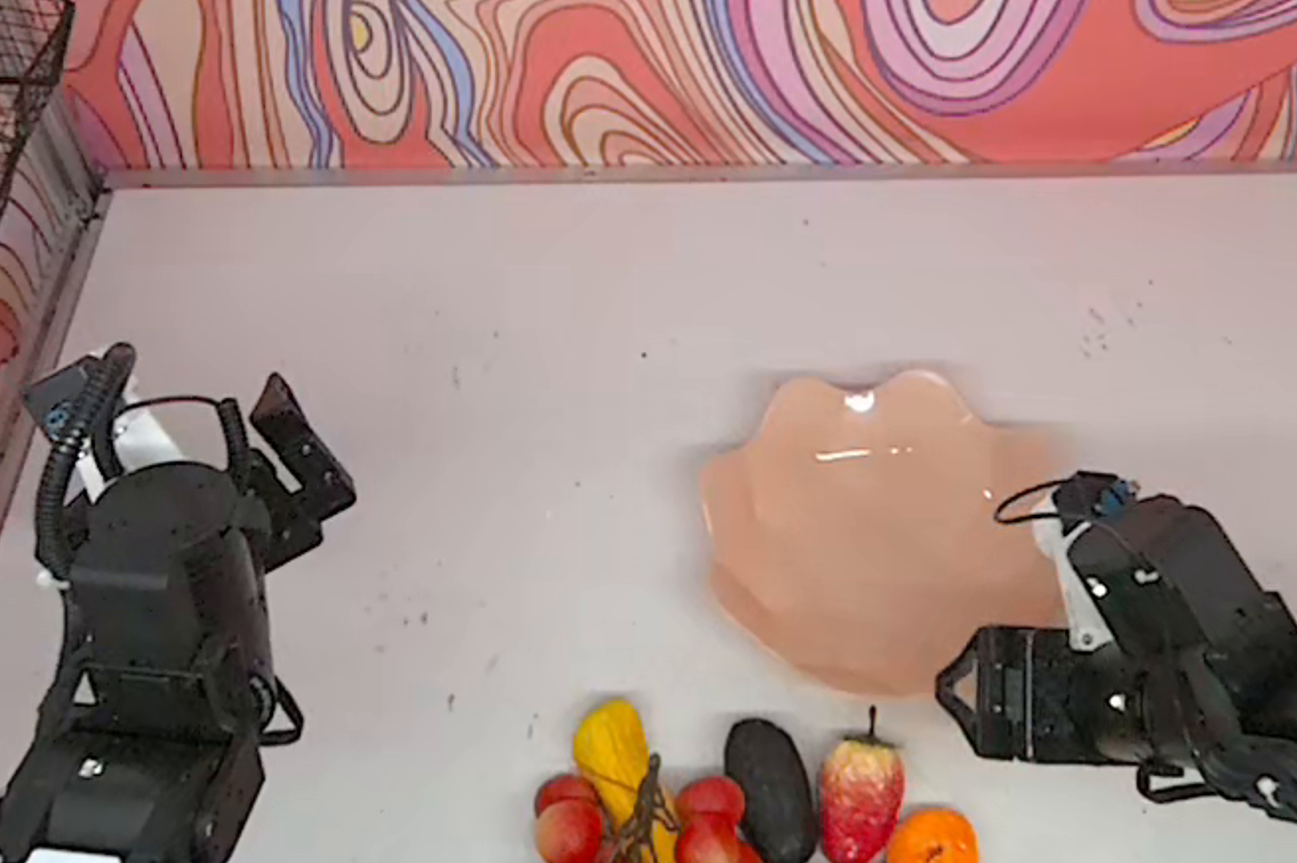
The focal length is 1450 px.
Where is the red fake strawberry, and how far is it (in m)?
(862, 778), 0.850 m
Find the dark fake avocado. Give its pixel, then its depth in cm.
(781, 808), 84.5 cm
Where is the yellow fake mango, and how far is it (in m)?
(612, 739), 0.871 m
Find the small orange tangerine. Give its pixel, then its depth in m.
(933, 848), 0.832 m
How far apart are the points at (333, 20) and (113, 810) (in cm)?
75.0
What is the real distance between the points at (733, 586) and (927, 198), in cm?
46.3
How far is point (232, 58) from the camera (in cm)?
118.9
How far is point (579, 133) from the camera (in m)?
1.25
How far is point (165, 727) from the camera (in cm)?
59.6
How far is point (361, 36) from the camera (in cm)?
117.8
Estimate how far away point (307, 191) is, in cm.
127.4
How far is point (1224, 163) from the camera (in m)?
1.29
